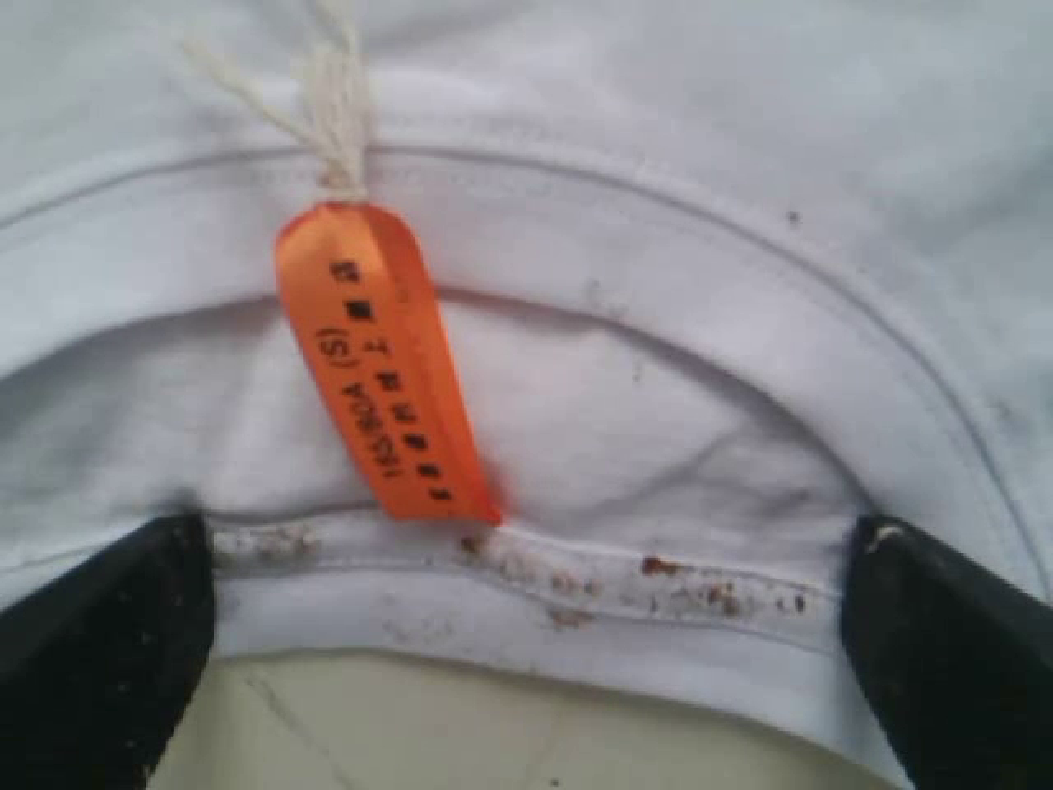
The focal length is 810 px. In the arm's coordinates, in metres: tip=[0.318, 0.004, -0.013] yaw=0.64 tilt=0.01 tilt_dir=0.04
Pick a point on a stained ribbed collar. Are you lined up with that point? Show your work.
Stained ribbed collar: at (543, 578)
Where the gripper would land: (534, 565)
Offset right in the picture ≈ 0.002 m
Offset up in the picture ≈ -0.003 m
Picture right, in the arm's axes = (cos(yaw), sin(yaw)) = (cos(0.64), sin(0.64)) = (0.802, 0.597)
Picture up, in the arm's axes = (-sin(yaw), cos(yaw)) = (-0.597, 0.802)
Move = offset right · picture right + offset up · picture up = 0.002 · (0.802, 0.597) + (-0.003) · (-0.597, 0.802) = (0.003, -0.001) m
Goal = tip + move = (0.318, 0.004) + (0.003, -0.001) = (0.321, 0.003) m
Distance to move = √(0.003² + (-0.001)²) = 0.003 m
Lined up (within 0.02 m)? 0.003 < 0.02, so yes
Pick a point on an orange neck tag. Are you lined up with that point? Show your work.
Orange neck tag: at (387, 361)
Where the gripper would land: (534, 565)
Offset right in the picture ≈ -0.018 m
Offset up in the picture ≈ 0.037 m
Picture right, in the arm's axes = (cos(yaw), sin(yaw)) = (cos(0.64), sin(0.64)) = (0.802, 0.597)
Picture up, in the arm's axes = (-sin(yaw), cos(yaw)) = (-0.597, 0.802)
Move = offset right · picture right + offset up · picture up = -0.018 · (0.802, 0.597) + 0.037 · (-0.597, 0.802) = (-0.037, 0.019) m
Goal = tip + move = (0.318, 0.004) + (-0.037, 0.019) = (0.281, 0.023) m
Distance to move = √((-0.037)² + 0.019²) = 0.042 m
Lined up (within 0.02 m)? 0.042 ≥ 0.02, so no
